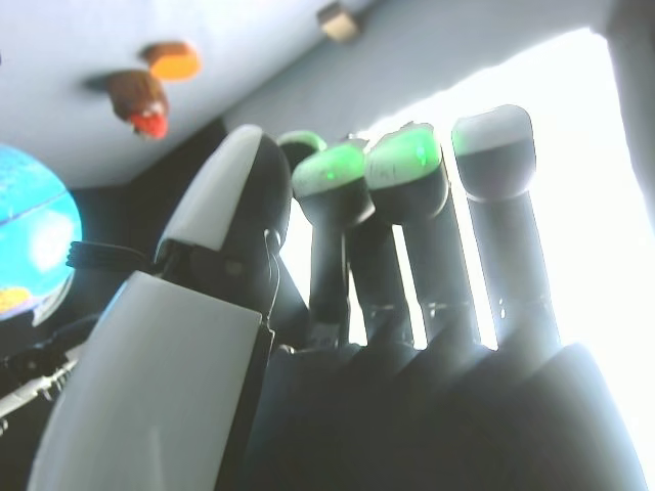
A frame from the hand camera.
[request] Say how much deeper the point at (x=337, y=51) sits than the point at (x=512, y=81). Give it in centimeters.
[reply] 8.4 centimetres.
[request] which is deeper the point at (x=347, y=71) or the point at (x=548, y=116)
[reply] The point at (x=347, y=71).
[request] Depth check: which is nearer the camera, the point at (x=600, y=96) or the point at (x=446, y=62)?
[reply] The point at (x=600, y=96).
[request] Can you tell how far the point at (x=199, y=46) is from the camera? Give it in centimeters.
[reply] 36.9 centimetres.
[request] How far from the point at (x=446, y=62) is the point at (x=347, y=71)? Give it in centimeters.
[reply] 14.2 centimetres.
